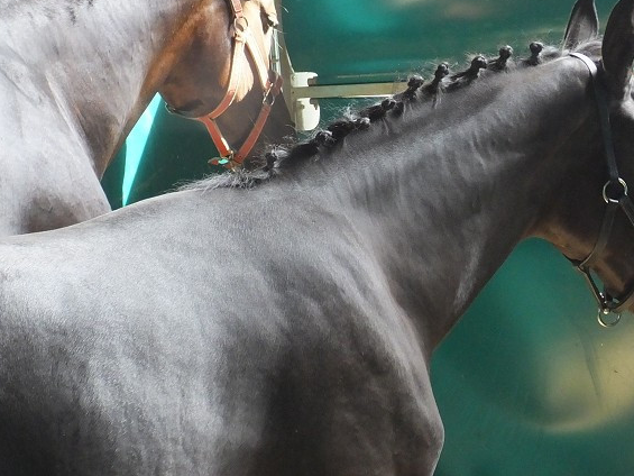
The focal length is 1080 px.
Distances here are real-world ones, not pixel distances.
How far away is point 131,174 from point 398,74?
1050mm

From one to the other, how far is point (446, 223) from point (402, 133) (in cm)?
22

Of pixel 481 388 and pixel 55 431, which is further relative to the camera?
pixel 481 388

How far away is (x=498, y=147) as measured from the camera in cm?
236

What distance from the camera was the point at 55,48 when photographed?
3067 millimetres

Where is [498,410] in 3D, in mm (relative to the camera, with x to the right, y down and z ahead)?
(647, 611, 3930)

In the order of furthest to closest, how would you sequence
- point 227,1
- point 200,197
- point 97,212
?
point 227,1 > point 97,212 > point 200,197

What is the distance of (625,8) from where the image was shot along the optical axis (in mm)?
2311

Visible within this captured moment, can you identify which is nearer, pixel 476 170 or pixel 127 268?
pixel 127 268

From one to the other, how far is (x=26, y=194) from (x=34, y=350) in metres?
1.21

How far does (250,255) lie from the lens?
2.01 metres

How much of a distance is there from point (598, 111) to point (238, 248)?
91cm

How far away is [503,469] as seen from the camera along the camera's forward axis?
156 inches

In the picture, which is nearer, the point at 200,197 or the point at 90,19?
the point at 200,197

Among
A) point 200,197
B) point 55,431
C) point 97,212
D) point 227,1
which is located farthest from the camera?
point 227,1

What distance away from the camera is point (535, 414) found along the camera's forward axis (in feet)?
12.7

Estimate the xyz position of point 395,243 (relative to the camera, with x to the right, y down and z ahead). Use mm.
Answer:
(164, 10, 2274)

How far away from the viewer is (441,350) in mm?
4012

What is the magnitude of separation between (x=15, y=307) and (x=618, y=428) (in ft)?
8.57

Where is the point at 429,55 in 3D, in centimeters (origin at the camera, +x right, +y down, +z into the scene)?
(40, -65, 385)

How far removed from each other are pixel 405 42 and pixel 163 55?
3.14 feet

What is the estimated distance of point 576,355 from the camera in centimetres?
375

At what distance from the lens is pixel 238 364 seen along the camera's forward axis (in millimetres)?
1873
